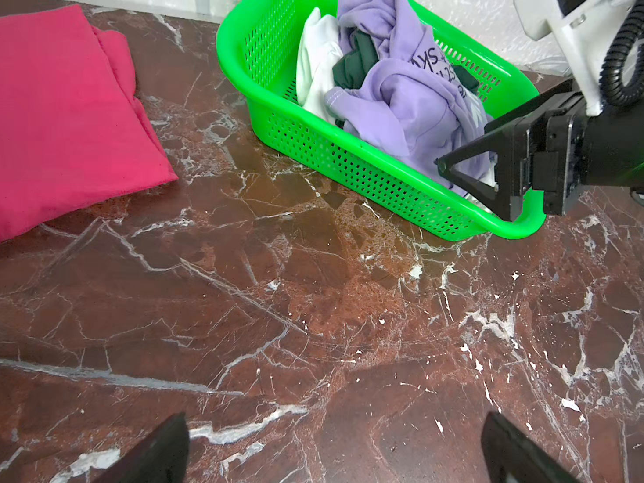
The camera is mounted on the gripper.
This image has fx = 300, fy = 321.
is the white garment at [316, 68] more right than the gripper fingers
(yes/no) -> No.
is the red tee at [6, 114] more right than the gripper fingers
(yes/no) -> No.
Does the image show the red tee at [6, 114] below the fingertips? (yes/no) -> No.
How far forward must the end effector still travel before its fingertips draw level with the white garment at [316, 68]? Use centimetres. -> 32.5 centimetres forward.
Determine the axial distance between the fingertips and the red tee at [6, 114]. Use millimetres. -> Around 225 millimetres to go.
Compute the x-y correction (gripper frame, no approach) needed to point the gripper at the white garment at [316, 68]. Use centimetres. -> The gripper should go 1.6 centimetres left and 12.1 centimetres up.
